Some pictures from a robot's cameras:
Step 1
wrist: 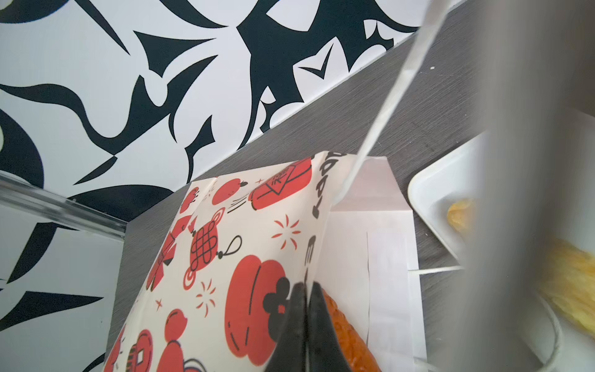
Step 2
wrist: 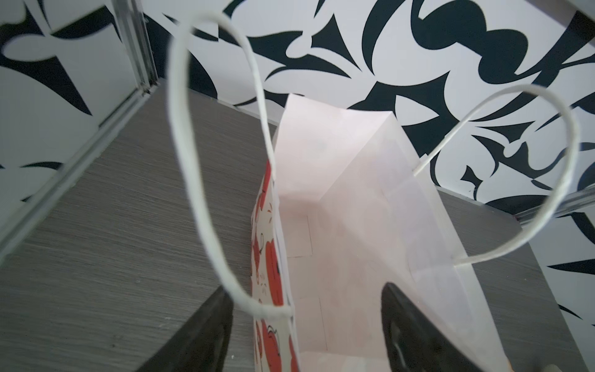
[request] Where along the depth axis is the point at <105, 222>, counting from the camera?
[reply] 0.303 m
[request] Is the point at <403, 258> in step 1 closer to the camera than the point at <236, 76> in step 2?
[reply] yes
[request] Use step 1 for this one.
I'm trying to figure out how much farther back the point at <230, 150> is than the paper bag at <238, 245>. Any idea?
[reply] 0.351 m
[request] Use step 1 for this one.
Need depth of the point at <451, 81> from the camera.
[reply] 0.351 m
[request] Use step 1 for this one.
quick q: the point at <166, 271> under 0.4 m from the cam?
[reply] yes
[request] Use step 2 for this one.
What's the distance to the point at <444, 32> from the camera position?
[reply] 0.362 m
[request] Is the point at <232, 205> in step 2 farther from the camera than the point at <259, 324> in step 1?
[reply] yes
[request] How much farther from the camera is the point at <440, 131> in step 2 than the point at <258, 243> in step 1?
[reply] 0.380 m
